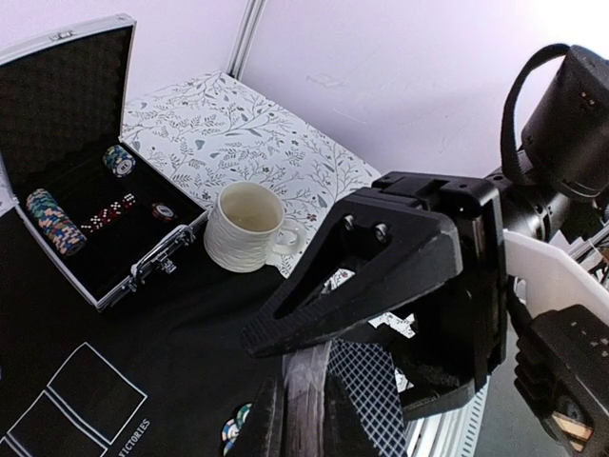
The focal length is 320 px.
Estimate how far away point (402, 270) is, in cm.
9.6
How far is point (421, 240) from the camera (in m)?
0.10
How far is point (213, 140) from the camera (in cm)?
59.0
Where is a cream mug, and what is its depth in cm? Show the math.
Position in the image: (238, 208)
Opposite edges: (214, 261), (281, 202)
Size in pixels = √((281 - 214)² + (261 - 202)²) = 89 px
True size ≈ 11.9 cm
Depth = focal length · true size / size in pixels = 320 · 11.9 / 89 = 42.8 cm
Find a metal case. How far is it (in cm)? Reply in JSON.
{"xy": [55, 126], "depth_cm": 32.7}
